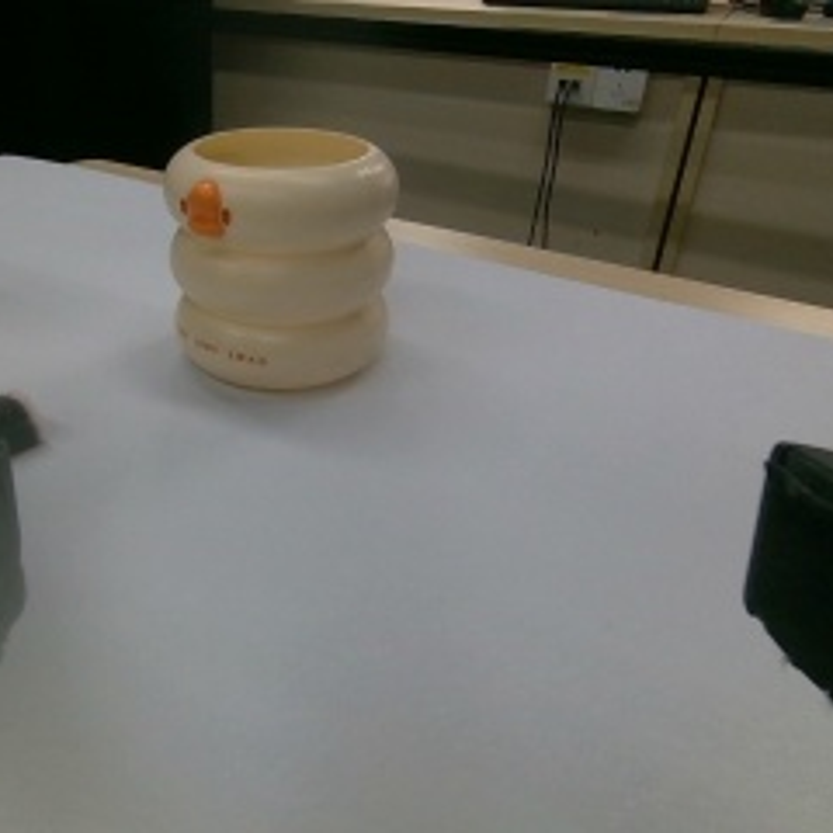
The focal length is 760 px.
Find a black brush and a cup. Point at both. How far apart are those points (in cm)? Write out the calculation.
Black brush: at (1, 421), depth ≈ 29.7 cm
Cup: at (282, 262), depth ≈ 30.9 cm
Gap in the image plane ≈ 12.9 cm
Depth gap = 30.9 - 29.7 = 1.2 cm
Total distance = sqrt(gap in the image plane^2 + depth gap^2) = sqrt(12.9^2 + 1.2^2) = 13.0 cm
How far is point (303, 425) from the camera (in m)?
0.324
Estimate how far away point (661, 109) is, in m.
1.365
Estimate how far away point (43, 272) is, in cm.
46.2
